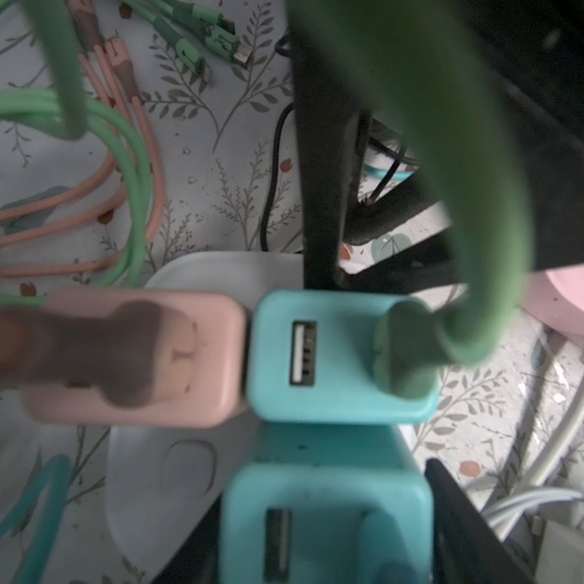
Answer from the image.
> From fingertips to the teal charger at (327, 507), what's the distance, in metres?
Estimated at 0.036 metres.
